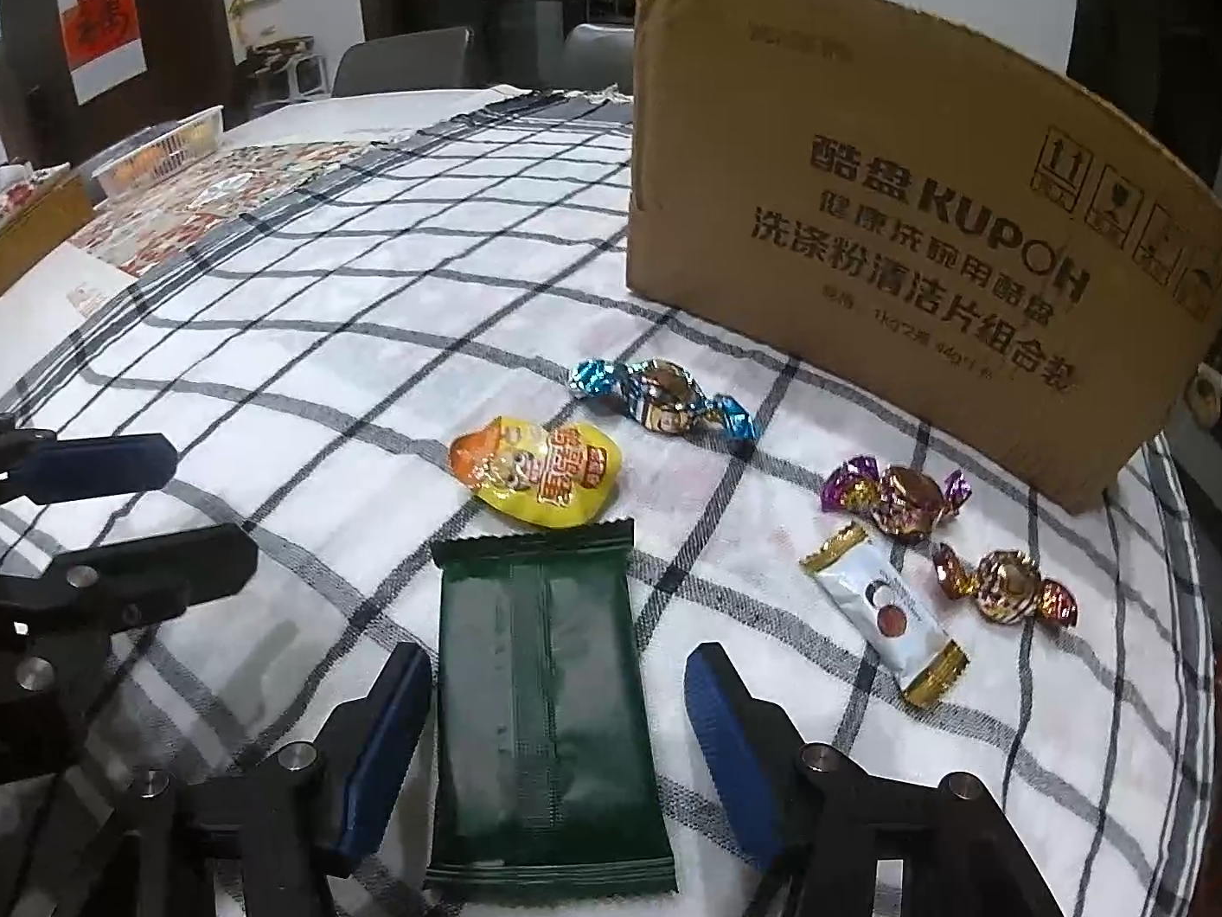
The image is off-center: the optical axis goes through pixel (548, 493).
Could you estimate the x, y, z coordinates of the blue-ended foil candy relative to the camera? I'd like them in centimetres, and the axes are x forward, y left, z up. (16.6, -3.2, 3.8)
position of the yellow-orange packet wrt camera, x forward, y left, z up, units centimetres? (14.6, 0.3, 0.9)
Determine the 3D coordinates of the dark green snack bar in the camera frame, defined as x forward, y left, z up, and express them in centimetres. (10.1, 0.2, -6.4)
